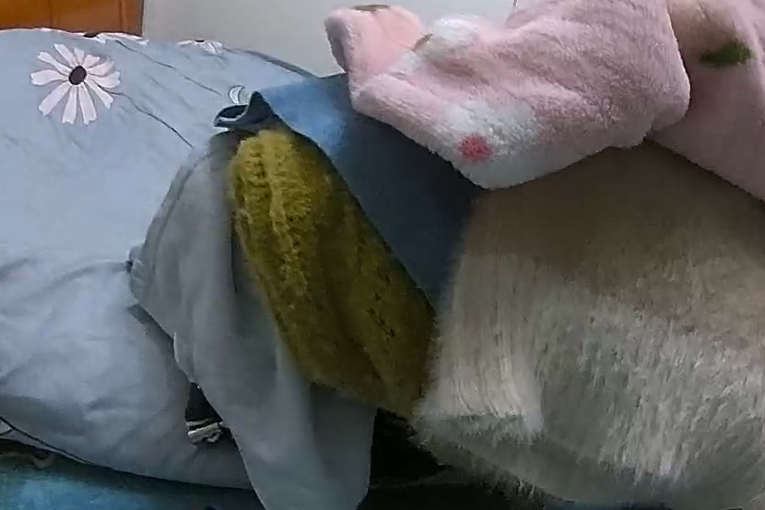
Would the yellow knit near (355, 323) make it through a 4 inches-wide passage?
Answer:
yes
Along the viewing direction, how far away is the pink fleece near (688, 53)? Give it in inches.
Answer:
That's 6 inches.
